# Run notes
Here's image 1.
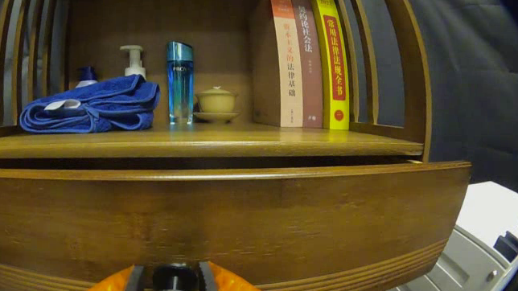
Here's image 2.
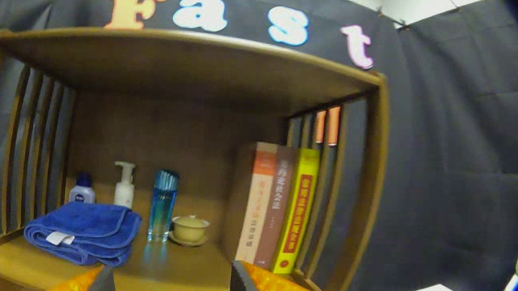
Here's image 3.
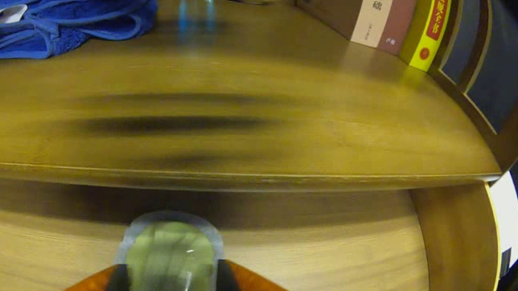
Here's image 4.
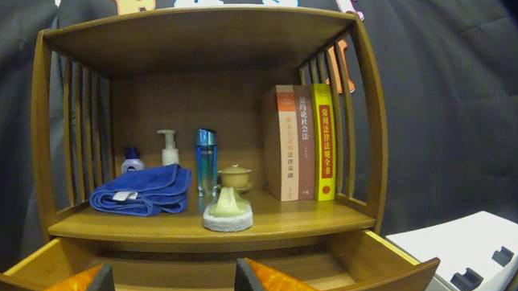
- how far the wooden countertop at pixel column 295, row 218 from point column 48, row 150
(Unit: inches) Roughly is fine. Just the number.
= 18
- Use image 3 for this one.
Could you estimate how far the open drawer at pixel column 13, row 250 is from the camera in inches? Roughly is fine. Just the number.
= 5
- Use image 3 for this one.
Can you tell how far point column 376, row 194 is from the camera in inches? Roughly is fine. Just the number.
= 11
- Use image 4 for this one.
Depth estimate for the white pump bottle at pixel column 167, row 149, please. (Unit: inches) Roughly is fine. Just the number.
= 27
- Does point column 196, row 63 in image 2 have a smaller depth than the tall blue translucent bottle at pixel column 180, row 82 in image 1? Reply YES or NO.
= YES
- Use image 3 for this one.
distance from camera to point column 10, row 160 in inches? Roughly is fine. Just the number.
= 3
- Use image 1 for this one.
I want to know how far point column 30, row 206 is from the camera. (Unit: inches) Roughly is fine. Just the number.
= 5
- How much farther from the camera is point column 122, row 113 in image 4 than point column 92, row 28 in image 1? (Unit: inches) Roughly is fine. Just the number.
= 8
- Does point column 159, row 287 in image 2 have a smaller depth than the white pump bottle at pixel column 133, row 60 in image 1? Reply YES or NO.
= YES
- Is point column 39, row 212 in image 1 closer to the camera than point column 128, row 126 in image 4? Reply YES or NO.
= YES
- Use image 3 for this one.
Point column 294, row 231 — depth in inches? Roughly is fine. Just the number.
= 8
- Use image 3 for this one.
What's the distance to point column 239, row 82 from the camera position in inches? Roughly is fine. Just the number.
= 6
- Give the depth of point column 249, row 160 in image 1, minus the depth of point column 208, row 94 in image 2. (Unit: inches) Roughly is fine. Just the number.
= -13
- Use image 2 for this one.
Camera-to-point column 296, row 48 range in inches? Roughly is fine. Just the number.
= 49
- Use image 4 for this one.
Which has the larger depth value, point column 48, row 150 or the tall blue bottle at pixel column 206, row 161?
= tall blue bottle at pixel column 206, row 161
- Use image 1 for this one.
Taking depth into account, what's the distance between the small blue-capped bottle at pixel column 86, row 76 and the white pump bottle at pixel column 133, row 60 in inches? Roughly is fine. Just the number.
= 4
